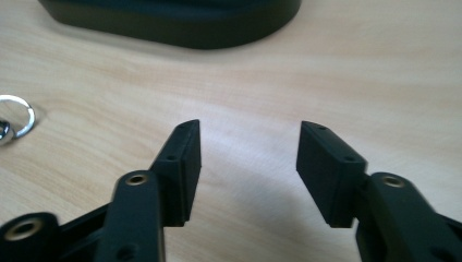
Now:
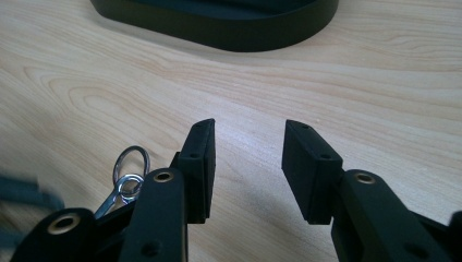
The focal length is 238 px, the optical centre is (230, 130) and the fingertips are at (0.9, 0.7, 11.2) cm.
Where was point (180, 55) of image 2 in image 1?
[147, 57]
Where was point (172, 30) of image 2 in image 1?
[137, 32]
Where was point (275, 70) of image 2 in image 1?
[246, 65]
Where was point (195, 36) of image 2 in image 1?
[162, 37]
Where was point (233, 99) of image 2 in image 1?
[207, 99]
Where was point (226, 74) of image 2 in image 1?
[197, 74]
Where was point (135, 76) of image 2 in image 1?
[101, 84]
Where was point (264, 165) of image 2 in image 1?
[244, 165]
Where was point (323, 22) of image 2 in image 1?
[290, 12]
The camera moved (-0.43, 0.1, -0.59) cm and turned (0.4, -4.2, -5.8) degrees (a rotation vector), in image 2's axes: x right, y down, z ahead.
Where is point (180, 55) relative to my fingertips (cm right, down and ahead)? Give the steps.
Same point in image 1: (147, 57)
Lens distortion: small
Corrected for the turn = (147, 57) rotated by (-0.4, 4.2, 5.8) degrees = (174, 53)
Parallax in x = 174 - 180 = -6 px, too small to triangulate
Depth by eye ≈ 20.8 cm
Right of the camera = (x - centre x) * depth / focal length = (180 - 230) * 20.8 / 238 = -4.4 cm
Down from the camera = (y - centre y) * depth / focal length = (55 - 130) * 20.8 / 238 = -6.6 cm
Offset = (right, down, depth) - fingertips = (-4.4, -6.6, 20.8) - (0.9, 0.7, 11.2) = (-5.3, -7.3, 9.6) cm
Between the fingers? no
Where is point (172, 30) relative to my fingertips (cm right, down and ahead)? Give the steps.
Same point in image 1: (137, 32)
Lens distortion: small
Corrected for the turn = (137, 32) rotated by (-0.4, 4.2, 5.8) degrees = (167, 28)
Parallax in x = 167 - 172 = -5 px, too small to triangulate
Depth by eye ≈ 21.6 cm
Right of the camera = (x - centre x) * depth / focal length = (172 - 230) * 21.6 / 238 = -5.3 cm
Down from the camera = (y - centre y) * depth / focal length = (30 - 130) * 21.6 / 238 = -9.1 cm
Offset = (right, down, depth) - fingertips = (-5.3, -9.1, 21.6) - (0.9, 0.7, 11.2) = (-6.2, -9.8, 10.4) cm
Between the fingers? no
